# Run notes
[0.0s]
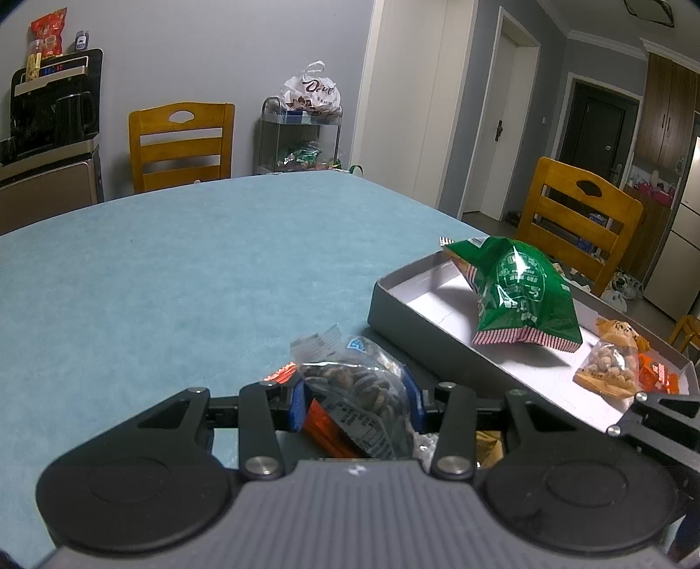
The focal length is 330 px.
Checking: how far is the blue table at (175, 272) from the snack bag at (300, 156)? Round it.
The blue table at (175, 272) and the snack bag at (300, 156) sit about 122 centimetres from each other.
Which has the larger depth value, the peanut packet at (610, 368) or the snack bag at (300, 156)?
Comparing the snack bag at (300, 156) and the peanut packet at (610, 368), the more distant object is the snack bag.
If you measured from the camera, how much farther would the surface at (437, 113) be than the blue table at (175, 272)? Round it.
The offset in depth of the surface at (437, 113) relative to the blue table at (175, 272) is 172 centimetres.
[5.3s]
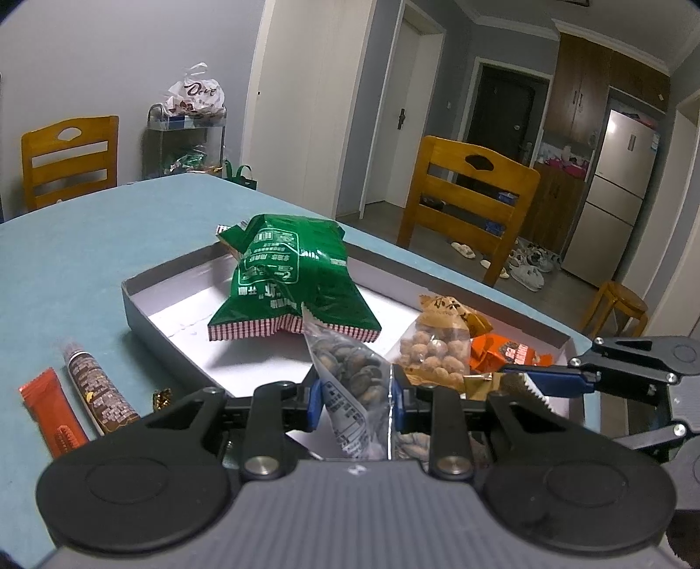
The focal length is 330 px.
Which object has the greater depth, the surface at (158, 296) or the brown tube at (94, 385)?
Ranking the surface at (158, 296) and the brown tube at (94, 385) by depth, the farther comes out as the surface at (158, 296).
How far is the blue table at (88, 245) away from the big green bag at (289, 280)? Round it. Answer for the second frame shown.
The vector from the blue table at (88, 245) to the big green bag at (289, 280) has a length of 29 centimetres.
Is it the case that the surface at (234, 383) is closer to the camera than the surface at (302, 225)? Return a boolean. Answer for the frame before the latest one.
true
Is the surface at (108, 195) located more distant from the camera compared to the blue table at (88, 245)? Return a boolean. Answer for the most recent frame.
true
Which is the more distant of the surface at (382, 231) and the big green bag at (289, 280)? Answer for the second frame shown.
In terms of distance to the camera, between the surface at (382, 231) and the big green bag at (289, 280) the larger belongs to the surface at (382, 231).
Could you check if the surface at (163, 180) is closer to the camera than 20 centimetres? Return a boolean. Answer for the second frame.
false
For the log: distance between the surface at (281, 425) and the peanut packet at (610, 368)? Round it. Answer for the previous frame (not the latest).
The straight-line distance between the surface at (281, 425) and the peanut packet at (610, 368) is 26 centimetres.
